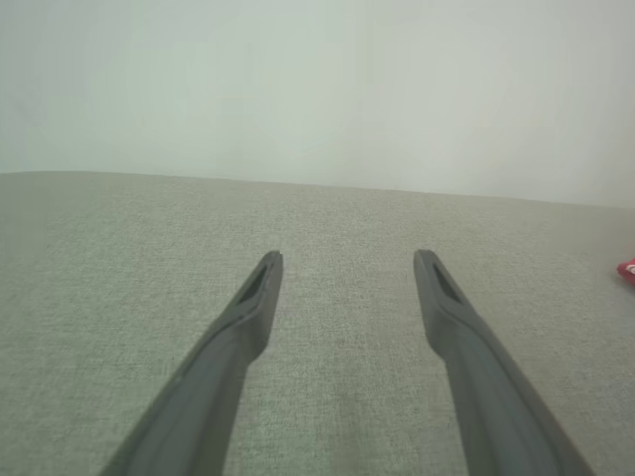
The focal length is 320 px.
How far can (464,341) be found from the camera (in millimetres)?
69

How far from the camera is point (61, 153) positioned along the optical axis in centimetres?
50.9

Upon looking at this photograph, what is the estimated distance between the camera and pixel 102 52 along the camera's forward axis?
445mm

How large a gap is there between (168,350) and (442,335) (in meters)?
0.149

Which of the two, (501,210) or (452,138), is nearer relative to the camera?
(501,210)

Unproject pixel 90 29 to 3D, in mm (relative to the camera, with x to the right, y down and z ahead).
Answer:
(-295, -271, 430)

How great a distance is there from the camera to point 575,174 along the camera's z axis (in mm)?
585

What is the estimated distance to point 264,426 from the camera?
143 mm

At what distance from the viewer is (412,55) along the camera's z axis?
469 millimetres

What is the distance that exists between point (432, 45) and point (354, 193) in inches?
10.92

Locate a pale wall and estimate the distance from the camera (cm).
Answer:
(343,86), 48.7 cm

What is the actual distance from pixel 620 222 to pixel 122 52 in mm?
702

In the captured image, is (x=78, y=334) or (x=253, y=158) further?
(x=253, y=158)

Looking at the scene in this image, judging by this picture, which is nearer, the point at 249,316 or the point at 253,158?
the point at 249,316

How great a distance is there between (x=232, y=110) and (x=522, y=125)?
484mm

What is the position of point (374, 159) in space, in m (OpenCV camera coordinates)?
(0.099, -0.135, 0.549)

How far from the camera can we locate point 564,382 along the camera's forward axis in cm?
16.8

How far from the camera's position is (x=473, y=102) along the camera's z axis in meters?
0.507
